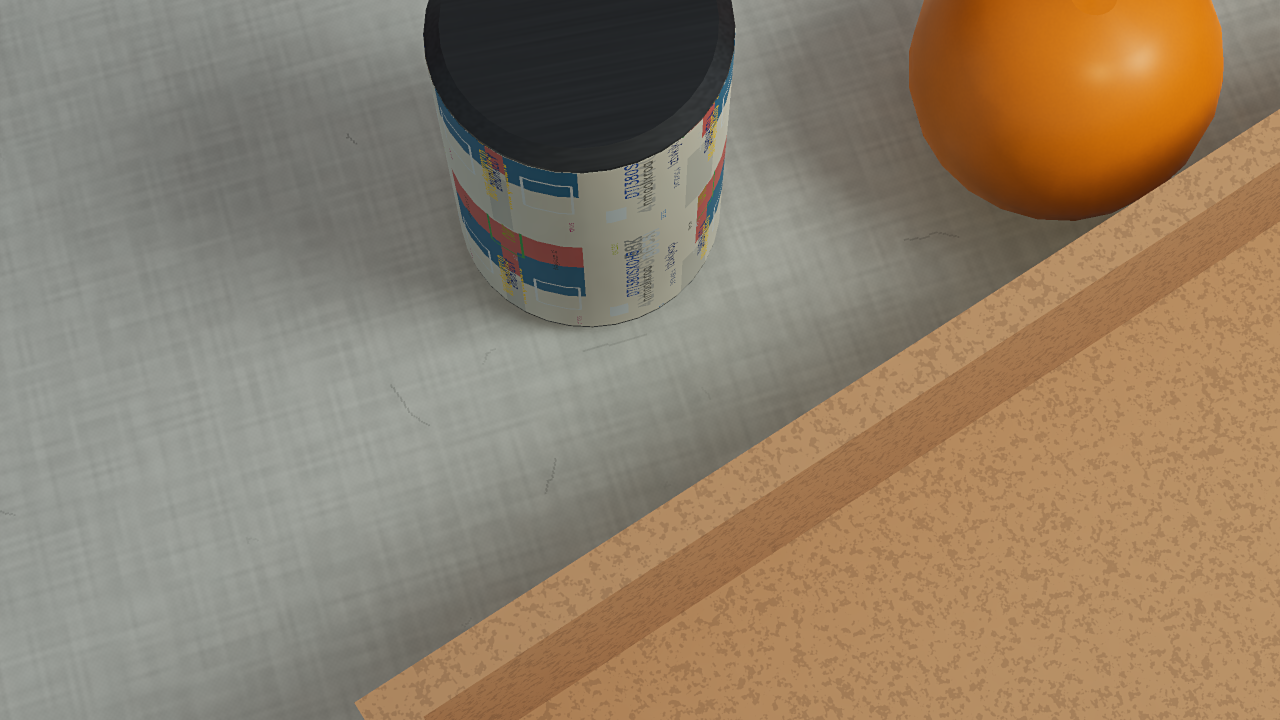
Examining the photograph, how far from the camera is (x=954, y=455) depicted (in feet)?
1.782

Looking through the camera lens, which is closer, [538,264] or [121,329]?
[538,264]

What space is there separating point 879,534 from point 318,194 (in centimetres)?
18.7

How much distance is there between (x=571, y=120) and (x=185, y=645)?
182mm

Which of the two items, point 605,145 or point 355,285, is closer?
point 605,145

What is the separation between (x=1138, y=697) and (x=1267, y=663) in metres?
0.036

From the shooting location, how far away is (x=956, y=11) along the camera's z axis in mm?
520

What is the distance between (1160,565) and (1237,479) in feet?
0.109

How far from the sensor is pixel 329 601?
53.3 centimetres

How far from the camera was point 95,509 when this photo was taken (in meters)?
0.541

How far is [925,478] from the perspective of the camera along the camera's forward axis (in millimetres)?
541

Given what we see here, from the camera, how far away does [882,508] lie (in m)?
0.538

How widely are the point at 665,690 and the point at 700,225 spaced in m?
0.123

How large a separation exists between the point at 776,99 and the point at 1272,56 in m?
0.148

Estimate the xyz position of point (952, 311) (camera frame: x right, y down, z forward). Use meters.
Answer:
(0.088, -0.014, 0.561)

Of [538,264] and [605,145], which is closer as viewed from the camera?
[605,145]

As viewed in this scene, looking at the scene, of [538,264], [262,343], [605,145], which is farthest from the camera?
[262,343]

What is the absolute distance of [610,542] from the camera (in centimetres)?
46.1

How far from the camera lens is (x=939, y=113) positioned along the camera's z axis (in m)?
0.529

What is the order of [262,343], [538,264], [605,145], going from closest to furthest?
[605,145], [538,264], [262,343]

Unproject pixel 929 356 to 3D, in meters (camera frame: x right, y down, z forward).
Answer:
(0.069, -0.001, 0.476)

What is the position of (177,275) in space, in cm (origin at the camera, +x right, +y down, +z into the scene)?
(-13.1, -2.4, 56.5)

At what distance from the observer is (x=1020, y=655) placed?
525 millimetres
